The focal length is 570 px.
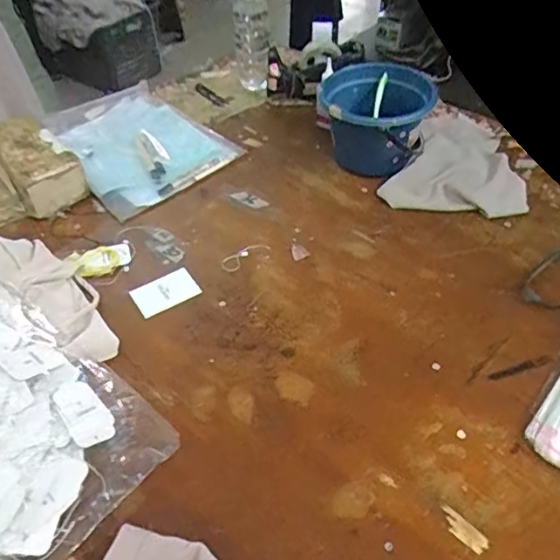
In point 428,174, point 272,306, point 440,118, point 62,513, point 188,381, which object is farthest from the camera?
point 440,118

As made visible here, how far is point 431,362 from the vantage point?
73.8 cm

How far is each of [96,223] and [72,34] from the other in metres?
1.57

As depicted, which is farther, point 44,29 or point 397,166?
point 44,29

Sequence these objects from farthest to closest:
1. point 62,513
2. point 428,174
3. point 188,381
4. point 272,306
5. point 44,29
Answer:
point 44,29 → point 428,174 → point 272,306 → point 188,381 → point 62,513

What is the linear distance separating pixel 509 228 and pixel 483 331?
0.21 meters

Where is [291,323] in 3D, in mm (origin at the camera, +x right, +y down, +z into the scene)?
(16, 60, 796)

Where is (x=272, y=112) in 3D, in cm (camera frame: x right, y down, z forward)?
(-1.5, -34.2, 116.6)

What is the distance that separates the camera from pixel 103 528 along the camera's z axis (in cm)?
61.1

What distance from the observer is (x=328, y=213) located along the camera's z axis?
927 millimetres

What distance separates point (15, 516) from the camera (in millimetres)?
602

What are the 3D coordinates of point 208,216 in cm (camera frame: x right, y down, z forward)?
(-11.8, -10.5, 95.3)

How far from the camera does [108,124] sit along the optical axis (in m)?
1.14

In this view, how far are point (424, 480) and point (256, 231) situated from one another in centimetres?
45.2

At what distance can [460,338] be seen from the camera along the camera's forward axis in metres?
0.76

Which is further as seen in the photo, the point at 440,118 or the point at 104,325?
the point at 440,118

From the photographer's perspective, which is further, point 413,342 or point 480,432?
point 413,342

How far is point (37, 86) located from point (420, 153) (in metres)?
1.68

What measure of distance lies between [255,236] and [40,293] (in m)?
0.32

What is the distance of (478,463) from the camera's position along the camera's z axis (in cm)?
64.3

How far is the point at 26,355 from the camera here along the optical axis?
2.335 ft

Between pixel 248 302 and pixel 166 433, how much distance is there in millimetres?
233

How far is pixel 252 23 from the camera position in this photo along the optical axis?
42.02 inches
